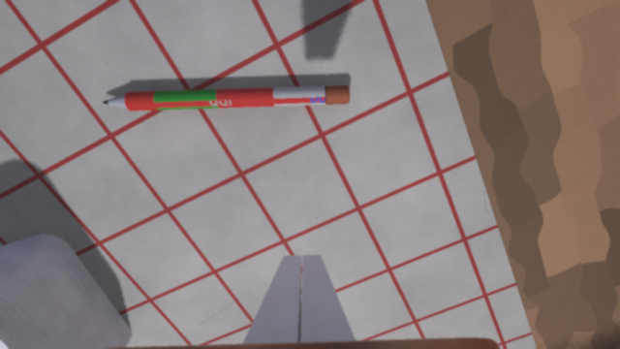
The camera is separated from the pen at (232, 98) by 175 mm.
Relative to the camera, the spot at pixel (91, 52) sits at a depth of 174 mm.
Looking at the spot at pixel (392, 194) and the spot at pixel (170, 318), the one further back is the spot at pixel (170, 318).
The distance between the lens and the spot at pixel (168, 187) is 205 mm.
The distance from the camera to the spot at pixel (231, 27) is 171 mm.
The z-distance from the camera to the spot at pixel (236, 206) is 211 mm.
